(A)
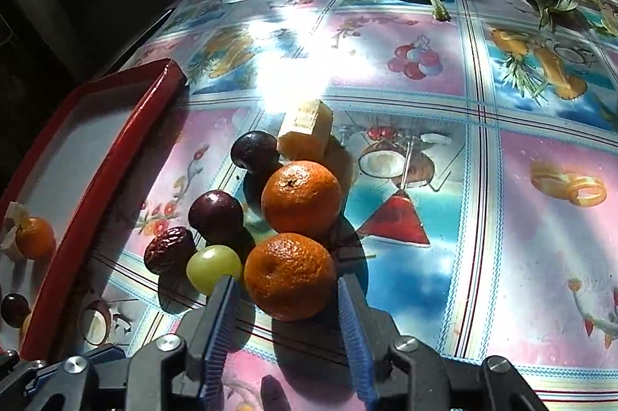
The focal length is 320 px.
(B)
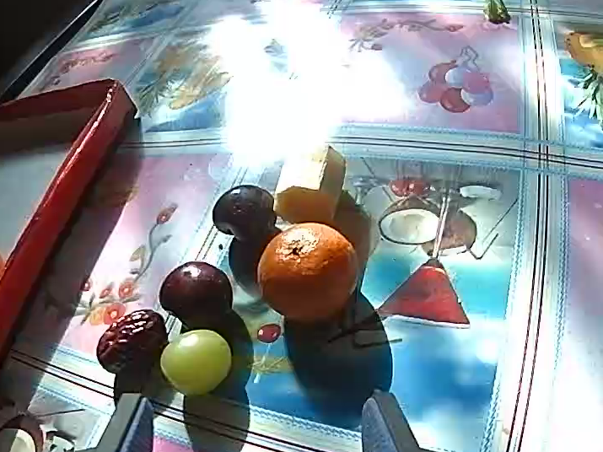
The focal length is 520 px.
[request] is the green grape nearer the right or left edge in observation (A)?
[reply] Left
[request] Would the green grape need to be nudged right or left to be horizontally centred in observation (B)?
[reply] Right
